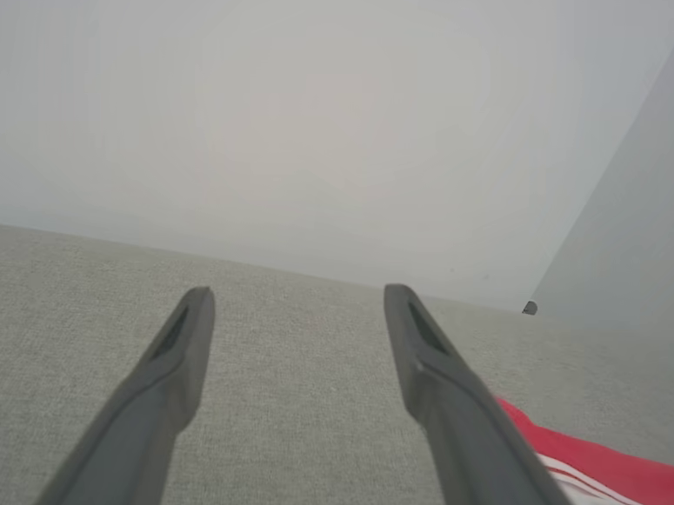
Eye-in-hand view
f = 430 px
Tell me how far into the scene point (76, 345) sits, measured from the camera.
26.3cm
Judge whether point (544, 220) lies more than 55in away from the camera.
no
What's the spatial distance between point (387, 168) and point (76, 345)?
45.7cm
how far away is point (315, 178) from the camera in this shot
59.9cm
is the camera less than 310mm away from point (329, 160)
no
